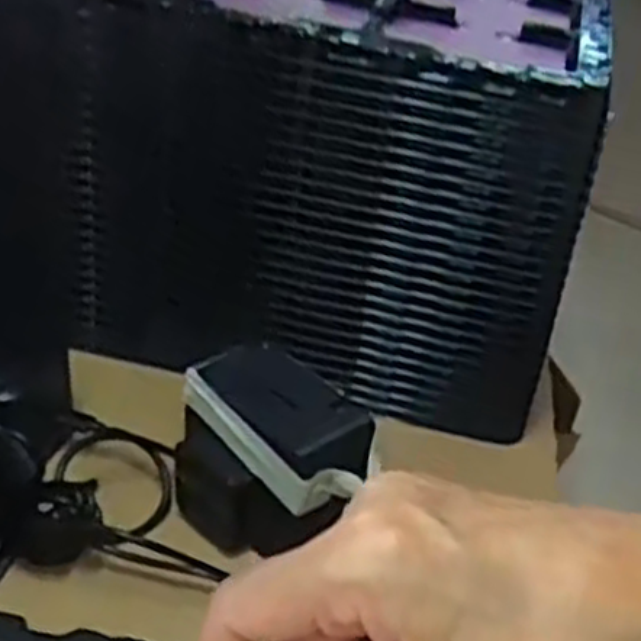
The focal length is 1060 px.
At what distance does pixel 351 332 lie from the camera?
0.55m

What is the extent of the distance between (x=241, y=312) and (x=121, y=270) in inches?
2.62

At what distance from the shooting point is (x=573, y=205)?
1.625 ft

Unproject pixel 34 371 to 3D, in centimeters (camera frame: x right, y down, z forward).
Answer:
(-13.4, 2.5, 50.3)

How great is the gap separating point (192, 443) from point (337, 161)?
0.15 meters

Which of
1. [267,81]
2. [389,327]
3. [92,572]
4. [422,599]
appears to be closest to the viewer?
[422,599]

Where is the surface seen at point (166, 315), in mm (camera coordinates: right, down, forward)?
(-83, -2, 574)

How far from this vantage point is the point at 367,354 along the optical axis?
55.8cm

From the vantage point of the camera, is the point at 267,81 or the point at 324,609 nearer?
the point at 324,609

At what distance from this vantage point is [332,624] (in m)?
0.26

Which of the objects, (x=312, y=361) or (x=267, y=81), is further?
(x=312, y=361)

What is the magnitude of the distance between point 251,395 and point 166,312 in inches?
5.28

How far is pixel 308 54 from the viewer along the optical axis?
0.49 metres

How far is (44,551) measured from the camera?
0.45 meters

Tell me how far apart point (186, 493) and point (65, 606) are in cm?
7.1

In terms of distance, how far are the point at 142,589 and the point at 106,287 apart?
0.598 feet

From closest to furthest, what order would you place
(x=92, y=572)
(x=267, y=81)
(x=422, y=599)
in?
1. (x=422, y=599)
2. (x=92, y=572)
3. (x=267, y=81)

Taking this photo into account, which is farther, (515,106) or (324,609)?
(515,106)

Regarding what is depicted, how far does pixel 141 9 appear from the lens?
49.9 centimetres

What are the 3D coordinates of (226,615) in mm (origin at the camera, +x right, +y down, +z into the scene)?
(-24, 76, 270)

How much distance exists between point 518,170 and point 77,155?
0.22 m

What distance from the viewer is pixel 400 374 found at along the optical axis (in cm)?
56.1

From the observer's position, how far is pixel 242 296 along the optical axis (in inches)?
21.93
